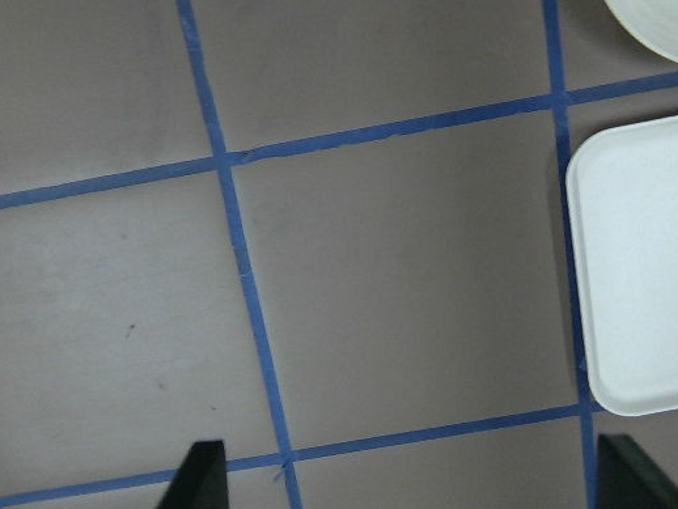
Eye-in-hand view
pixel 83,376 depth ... 48.1 cm
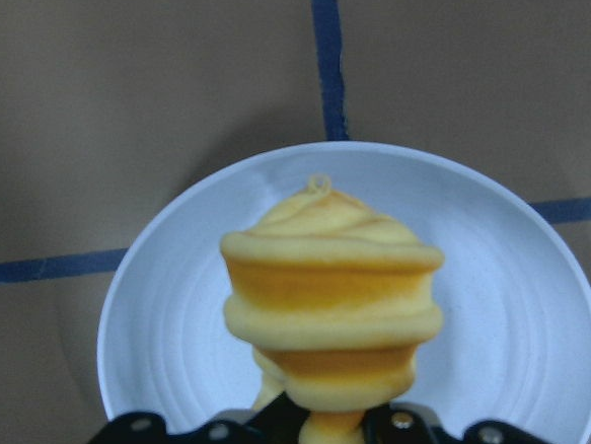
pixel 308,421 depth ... 11.4 cm
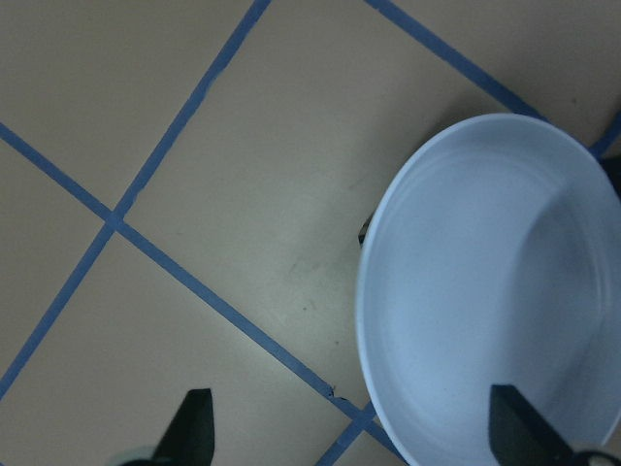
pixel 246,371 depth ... 33.2 cm
